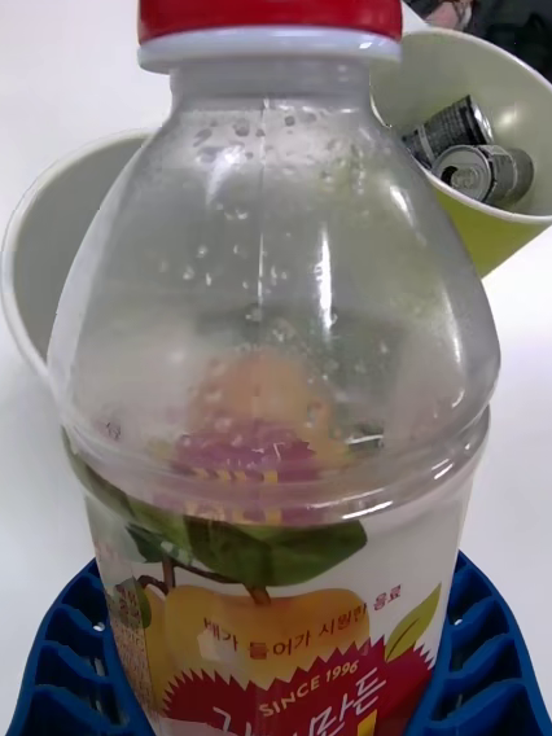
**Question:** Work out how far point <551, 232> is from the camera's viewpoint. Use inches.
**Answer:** 27.4 inches

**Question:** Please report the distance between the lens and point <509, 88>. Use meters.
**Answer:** 0.446 meters

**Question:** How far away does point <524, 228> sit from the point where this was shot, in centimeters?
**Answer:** 36.1 centimeters

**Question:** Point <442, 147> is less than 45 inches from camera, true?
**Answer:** yes

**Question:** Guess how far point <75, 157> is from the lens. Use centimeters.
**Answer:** 27.4 centimeters

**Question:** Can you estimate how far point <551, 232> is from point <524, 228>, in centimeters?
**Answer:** 40.0 centimeters

